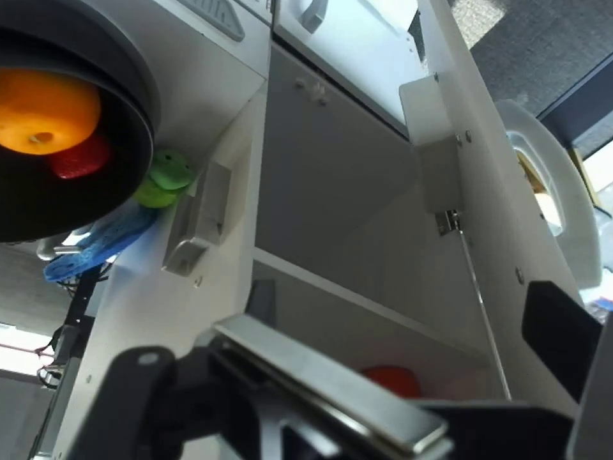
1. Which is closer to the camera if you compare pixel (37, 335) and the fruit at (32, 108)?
I'd say the fruit at (32, 108).
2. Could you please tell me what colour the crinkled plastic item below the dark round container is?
It is blue.
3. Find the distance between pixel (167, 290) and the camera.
That's 34.1 cm.
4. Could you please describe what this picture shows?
A robot gripper's camera looks into an open white cabinet with a shelf inside, next to a dark round container holding colourful items.
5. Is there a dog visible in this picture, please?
No, there isn't.
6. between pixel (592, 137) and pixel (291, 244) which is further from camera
Looks like pixel (592, 137).
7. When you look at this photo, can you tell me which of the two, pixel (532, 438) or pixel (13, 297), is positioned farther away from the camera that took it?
Pixel (13, 297), it's more distant.
